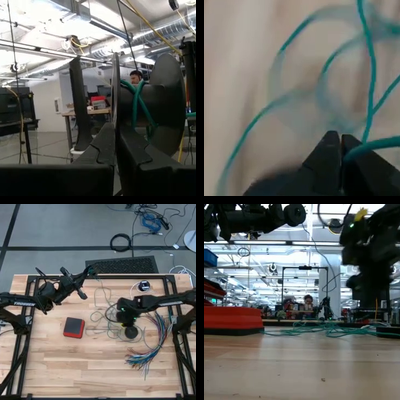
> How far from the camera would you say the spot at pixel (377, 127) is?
16.0 centimetres
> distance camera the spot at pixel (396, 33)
16.2 centimetres
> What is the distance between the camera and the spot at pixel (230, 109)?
18.4 centimetres
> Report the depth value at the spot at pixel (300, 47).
17.6 centimetres
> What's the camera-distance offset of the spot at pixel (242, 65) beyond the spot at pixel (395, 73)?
2.5 centimetres
